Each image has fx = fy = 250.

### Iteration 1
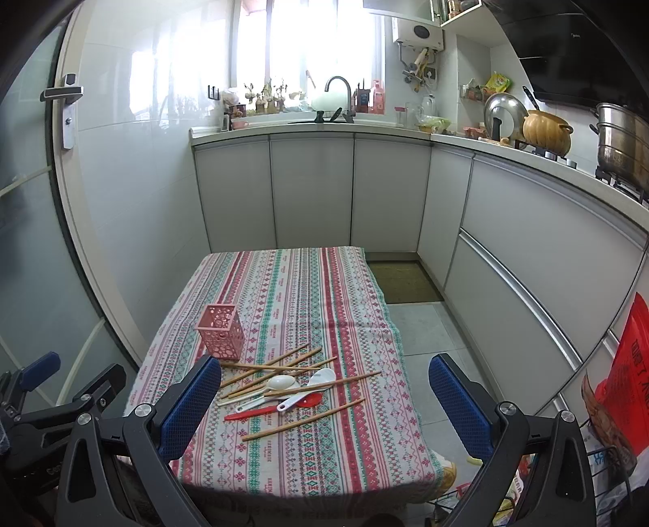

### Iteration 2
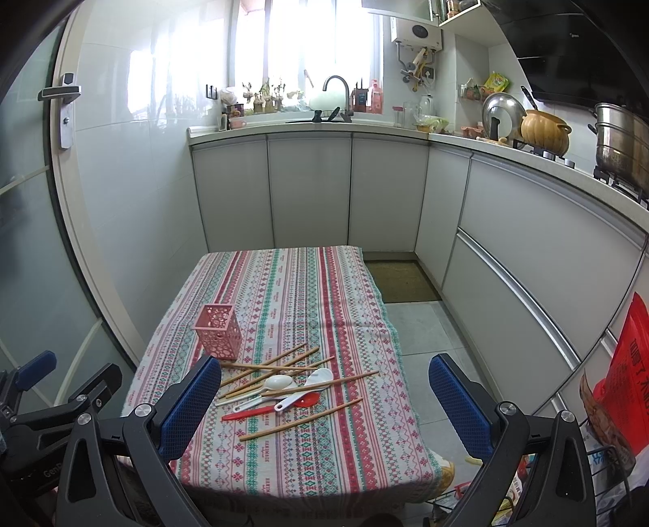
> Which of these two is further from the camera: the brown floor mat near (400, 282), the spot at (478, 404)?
the brown floor mat near (400, 282)
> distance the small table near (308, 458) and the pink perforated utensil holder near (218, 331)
29 cm
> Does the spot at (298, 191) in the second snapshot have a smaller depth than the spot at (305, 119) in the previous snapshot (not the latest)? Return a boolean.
true
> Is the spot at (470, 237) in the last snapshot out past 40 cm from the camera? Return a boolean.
true
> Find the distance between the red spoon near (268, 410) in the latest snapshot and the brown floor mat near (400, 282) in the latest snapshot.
107 cm
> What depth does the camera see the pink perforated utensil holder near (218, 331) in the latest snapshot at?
45 cm
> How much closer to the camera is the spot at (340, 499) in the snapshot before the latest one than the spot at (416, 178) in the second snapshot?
89 cm
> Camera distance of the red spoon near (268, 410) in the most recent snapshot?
41 cm
